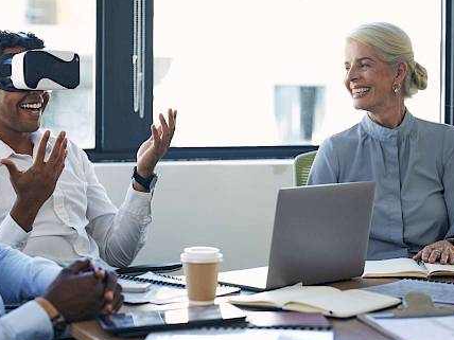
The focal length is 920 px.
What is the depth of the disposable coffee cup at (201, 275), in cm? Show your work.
Edges: (201, 246), (201, 304)
Physical span ≈ 12.3 cm
Span in pixels = 304 - 246 = 58 px
Distance from the camera = focal length × physical span / span in pixels = 920 × 12.3 / 58 = 195.1 cm
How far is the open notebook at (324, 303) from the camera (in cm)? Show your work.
Edges: (228, 300), (400, 302)
Physical span ≈ 35.9 cm
Span in pixels = √((400 - 228)² + (302 - 300)²) = 172 px
Distance from the camera = focal length × physical span / span in pixels = 920 × 35.9 / 172 = 192.0 cm
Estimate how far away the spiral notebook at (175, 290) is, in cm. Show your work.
Edges: (122, 287), (240, 290)
Physical span ≈ 26.8 cm
Span in pixels = √((240 - 122)² + (290 - 287)²) = 118 px
Distance from the camera = focal length × physical span / span in pixels = 920 × 26.8 / 118 = 208.9 cm
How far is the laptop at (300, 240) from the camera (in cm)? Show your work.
Edges: (219, 273), (365, 260)
Physical span ≈ 33.6 cm
Span in pixels = √((365 - 219)² + (273 - 260)²) = 147 px
Distance from the camera = focal length × physical span / span in pixels = 920 × 33.6 / 147 = 210.3 cm
